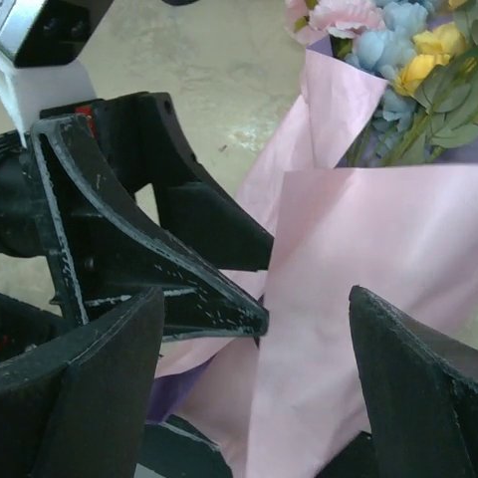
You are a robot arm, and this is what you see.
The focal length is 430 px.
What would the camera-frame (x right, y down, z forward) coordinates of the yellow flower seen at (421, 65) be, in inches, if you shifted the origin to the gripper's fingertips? (5.8, -7.3, 9.1)
